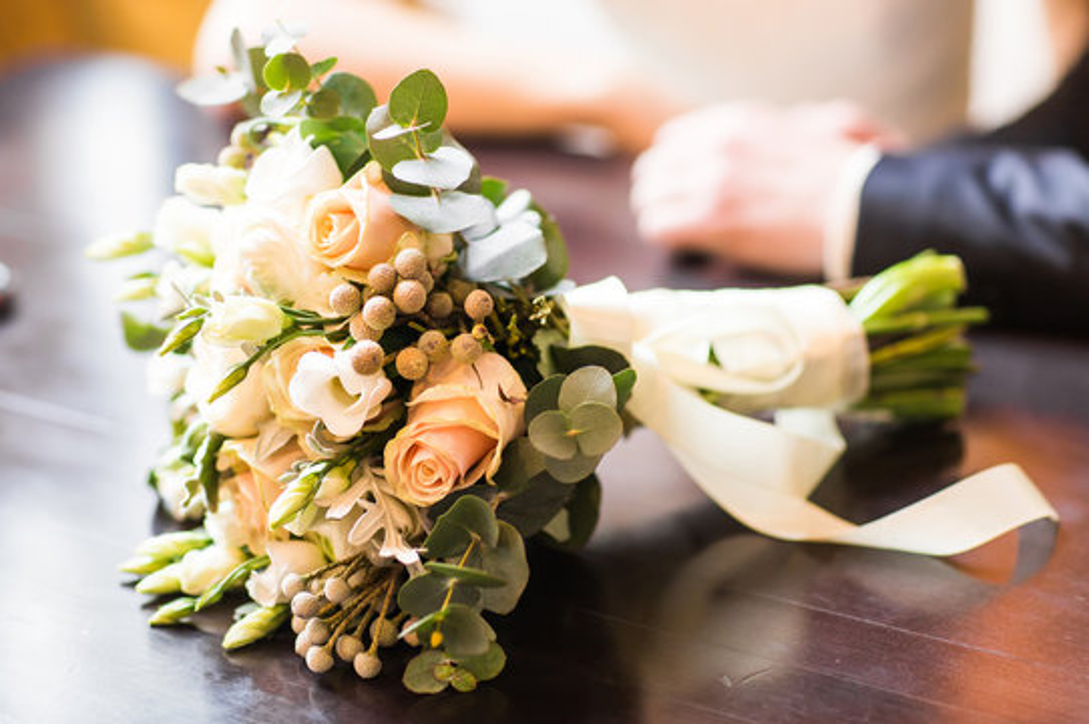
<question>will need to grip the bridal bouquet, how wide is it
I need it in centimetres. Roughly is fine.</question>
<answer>27</answer>
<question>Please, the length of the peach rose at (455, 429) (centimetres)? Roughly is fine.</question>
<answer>6</answer>
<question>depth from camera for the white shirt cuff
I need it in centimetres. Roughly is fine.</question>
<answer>83</answer>
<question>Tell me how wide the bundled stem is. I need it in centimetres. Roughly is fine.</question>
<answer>7</answer>
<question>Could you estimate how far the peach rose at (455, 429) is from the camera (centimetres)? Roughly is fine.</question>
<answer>56</answer>
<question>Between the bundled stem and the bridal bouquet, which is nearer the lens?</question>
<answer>bridal bouquet</answer>
